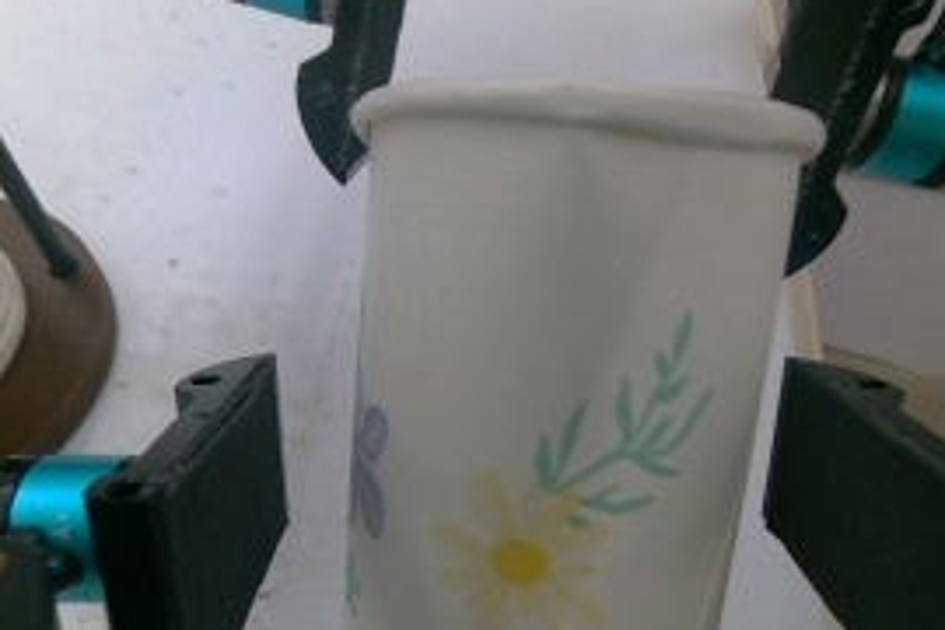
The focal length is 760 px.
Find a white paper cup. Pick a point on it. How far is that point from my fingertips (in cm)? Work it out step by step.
Where the fingertips would meet: at (523, 449), depth ≈ 11.4 cm
White paper cup: at (586, 204), depth ≈ 5.7 cm
Ahead = object depth − fingertip depth = 5.7 − 11.4 = -5.7 cm
Right of the fingertips ≈ 0.0 cm
Down from the fingertips ≈ -2.2 cm
Straight-line distance = √(ahead² + right² + down²) = √((-5.7)² + 0.0² + (-2.2)²) = 6.1 cm
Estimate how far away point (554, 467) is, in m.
0.07
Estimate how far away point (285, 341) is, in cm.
23.0
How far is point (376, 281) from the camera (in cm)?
8.3
